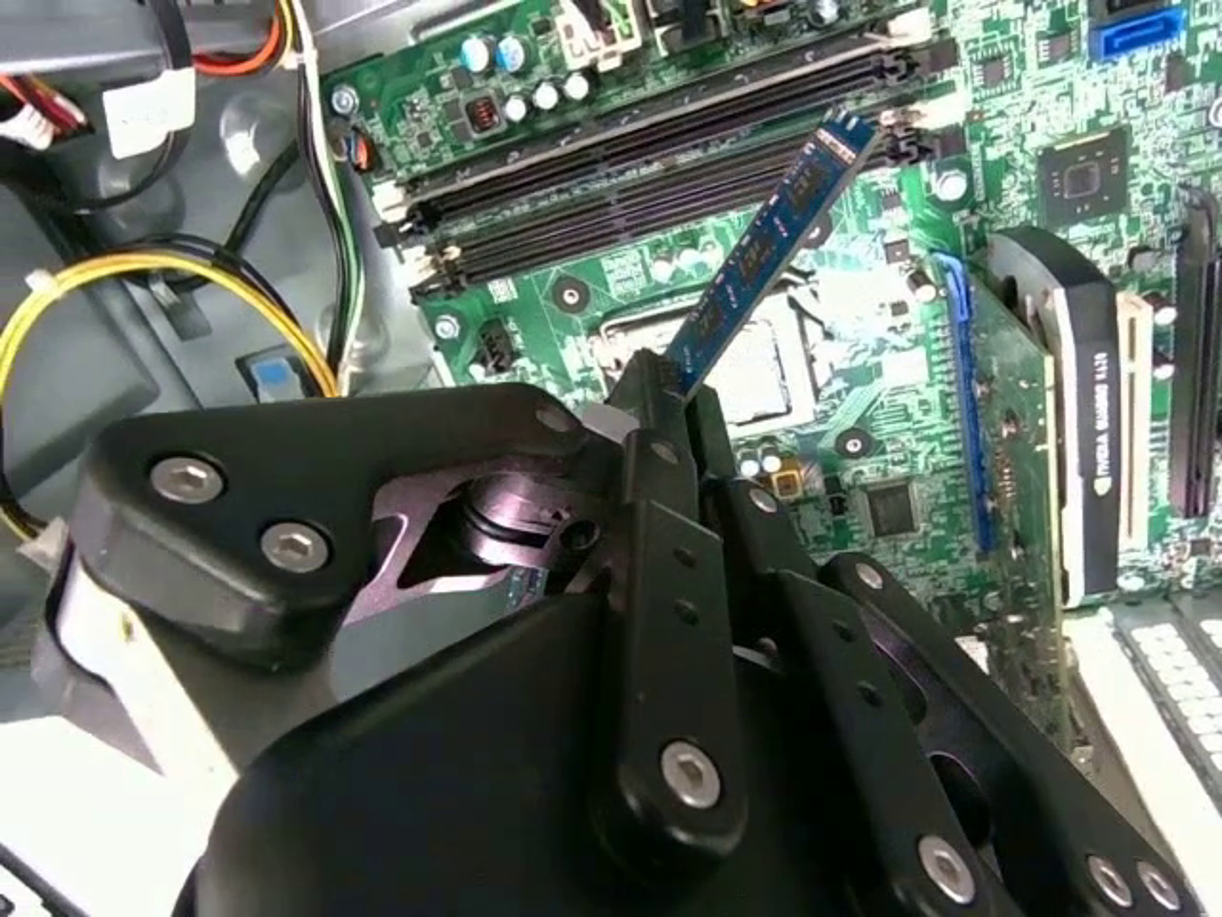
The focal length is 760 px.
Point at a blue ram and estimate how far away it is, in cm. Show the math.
Pixel: (774, 237)
Edge pixels: (676, 368), (860, 117)
Span in the image = √((860 − 676)² + (368 − 117)²) = 311 px
Real span ≈ 6.1 cm
Depth = focal length × real span / span in the image = 760 × 6.1 / 311 = 14.9 cm
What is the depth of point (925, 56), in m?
0.18
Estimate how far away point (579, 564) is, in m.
0.12
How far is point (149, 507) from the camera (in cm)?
6.8
